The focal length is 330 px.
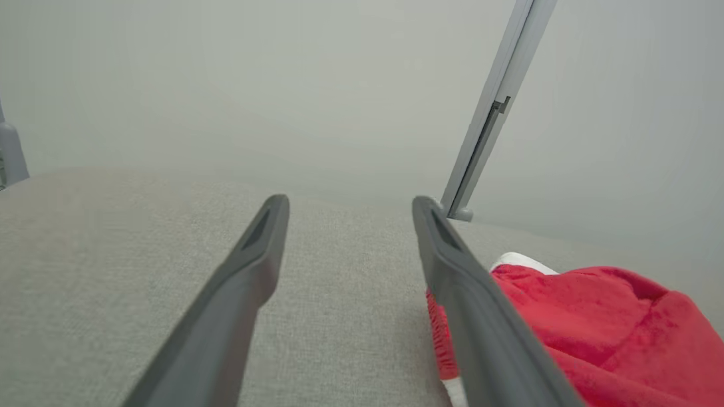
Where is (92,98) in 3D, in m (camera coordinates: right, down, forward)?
(-0.543, -0.211, 0.624)

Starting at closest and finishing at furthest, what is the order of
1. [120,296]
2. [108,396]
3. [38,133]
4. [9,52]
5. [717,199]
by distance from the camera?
[108,396], [120,296], [9,52], [38,133], [717,199]

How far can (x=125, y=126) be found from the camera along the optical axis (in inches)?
25.79

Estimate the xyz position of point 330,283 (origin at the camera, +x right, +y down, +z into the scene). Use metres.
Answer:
(-0.028, 0.069, 0.288)

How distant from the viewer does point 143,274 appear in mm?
256

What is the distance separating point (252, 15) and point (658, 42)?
751mm

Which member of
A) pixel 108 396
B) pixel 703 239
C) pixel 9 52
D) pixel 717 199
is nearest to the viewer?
pixel 108 396

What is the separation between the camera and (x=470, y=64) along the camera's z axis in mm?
595

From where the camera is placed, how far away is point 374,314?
10.52 inches

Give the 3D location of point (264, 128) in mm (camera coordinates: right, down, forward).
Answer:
(-200, -154, 659)

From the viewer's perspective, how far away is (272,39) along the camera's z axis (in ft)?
1.881

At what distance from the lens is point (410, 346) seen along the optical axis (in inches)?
9.75

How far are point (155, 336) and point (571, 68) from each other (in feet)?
2.440

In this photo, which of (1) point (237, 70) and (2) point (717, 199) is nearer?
(1) point (237, 70)

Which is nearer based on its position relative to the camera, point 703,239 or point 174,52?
point 174,52

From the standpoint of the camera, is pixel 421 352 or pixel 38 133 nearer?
pixel 421 352

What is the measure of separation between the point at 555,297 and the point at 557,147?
0.531 m

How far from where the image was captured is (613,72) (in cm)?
60.1

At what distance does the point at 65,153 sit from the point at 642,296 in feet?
3.264

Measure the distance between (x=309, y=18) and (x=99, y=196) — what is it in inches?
16.98

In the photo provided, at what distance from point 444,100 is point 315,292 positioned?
1.620 feet

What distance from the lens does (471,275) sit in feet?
0.247

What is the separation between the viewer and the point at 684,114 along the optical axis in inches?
25.18
